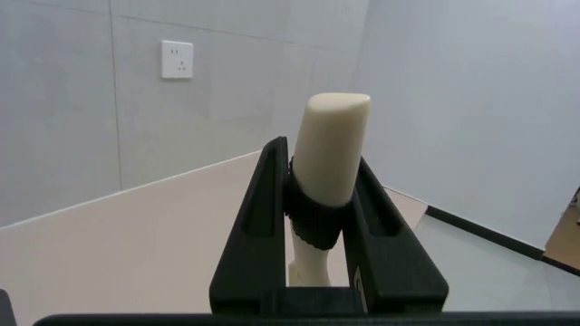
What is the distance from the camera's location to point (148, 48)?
1.894 ft

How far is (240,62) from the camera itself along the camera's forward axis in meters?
0.784

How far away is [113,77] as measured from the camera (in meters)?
0.543

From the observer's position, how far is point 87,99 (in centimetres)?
52.5

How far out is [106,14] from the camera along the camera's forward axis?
502 millimetres

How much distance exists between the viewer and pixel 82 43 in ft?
1.596

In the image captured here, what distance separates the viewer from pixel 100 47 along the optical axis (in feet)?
1.668

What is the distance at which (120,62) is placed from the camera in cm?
54.4

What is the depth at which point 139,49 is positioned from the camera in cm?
56.4
